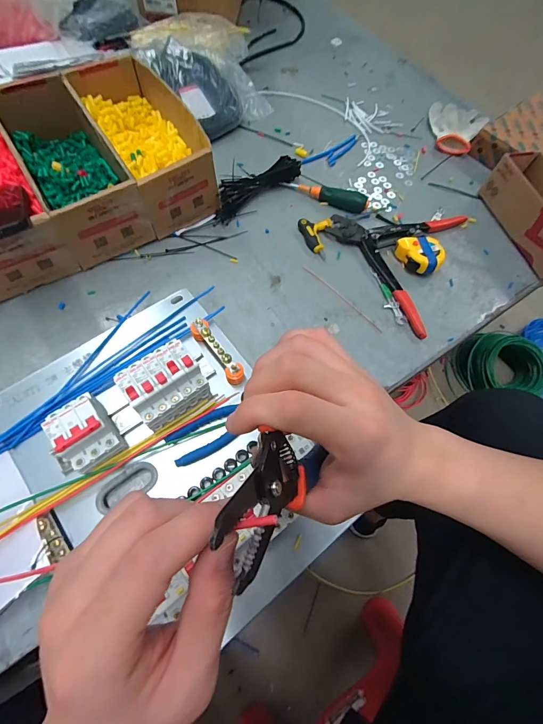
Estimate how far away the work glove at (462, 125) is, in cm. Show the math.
Edges: (427, 120), (489, 120)
Real size: about 13.6 cm
Size in pixels = 489 - 427 = 62 px
Focal length: about 350 px
Depth = focal length * real size / size in pixels = 350 * 13.6 / 62 = 76.8 cm
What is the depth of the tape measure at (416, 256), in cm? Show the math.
Edges: (393, 255), (445, 255)
Real size: about 9.0 cm
Size in pixels = 445 - 393 = 52 px
Depth = focal length * real size / size in pixels = 350 * 9.0 / 52 = 60.6 cm
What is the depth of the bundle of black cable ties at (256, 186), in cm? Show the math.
Edges: (215, 217), (301, 162)
Real size: about 18.8 cm
Size in pixels = sqrt((301 - 215)^2 + (217 - 162)^2) = 102 px
Depth = focal length * real size / size in pixels = 350 * 18.8 / 102 = 64.5 cm
